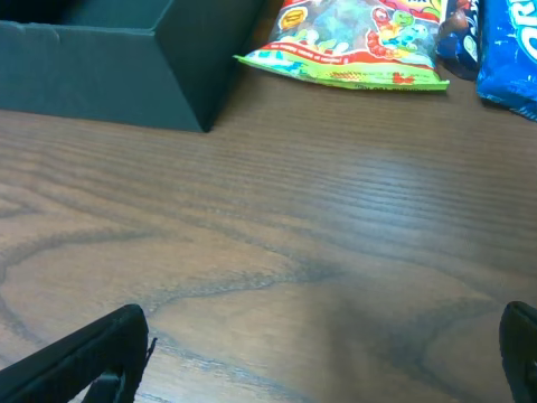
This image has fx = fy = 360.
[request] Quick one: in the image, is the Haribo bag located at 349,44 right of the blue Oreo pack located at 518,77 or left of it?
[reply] left
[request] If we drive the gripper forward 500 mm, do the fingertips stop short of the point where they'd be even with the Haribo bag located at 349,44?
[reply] nope
